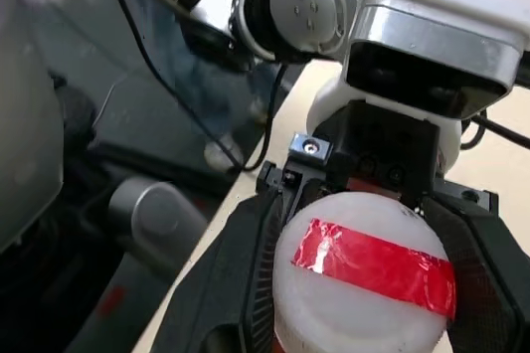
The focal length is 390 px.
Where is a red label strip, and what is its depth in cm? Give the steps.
Position in the image: (399, 272)
Opposite edges: (302, 239), (455, 291)
Size in the image = sqrt((455 - 302)^2 + (291 - 239)^2) = 162 px
Actual size ≈ 3.1 cm
Depth = focal length * actual size / size in the image = 390 * 3.1 / 162 = 7.5 cm
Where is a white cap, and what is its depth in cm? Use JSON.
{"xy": [361, 340], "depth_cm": 7.2}
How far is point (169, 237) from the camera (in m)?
0.476
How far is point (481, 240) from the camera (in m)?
0.073
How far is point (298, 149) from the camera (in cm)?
13.0
